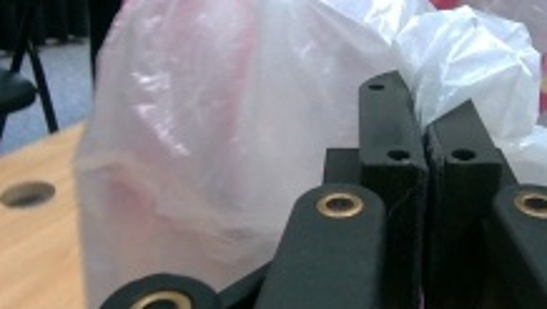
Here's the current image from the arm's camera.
> depth of pixel column 339, row 197
Measure in cm.
7.5
> Which lies at the greater depth: pixel column 227, row 239 or pixel column 375, row 146?
pixel column 227, row 239
> Out of pixel column 460, row 141 and pixel column 11, row 280, which one is the farther away?
pixel column 11, row 280
> Please report the distance between the lens and pixel column 43, row 300. Measure in cm.
48.1
